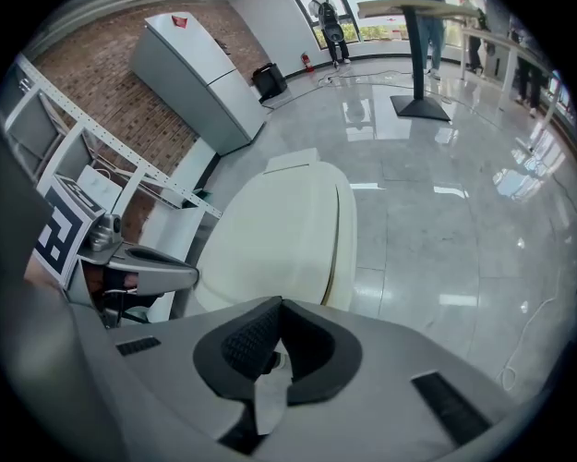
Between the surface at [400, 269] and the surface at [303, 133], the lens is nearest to the surface at [400, 269].
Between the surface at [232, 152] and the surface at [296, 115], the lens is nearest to the surface at [296, 115].
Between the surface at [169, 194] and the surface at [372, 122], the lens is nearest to the surface at [372, 122].
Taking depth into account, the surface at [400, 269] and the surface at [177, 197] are 162 cm apart.
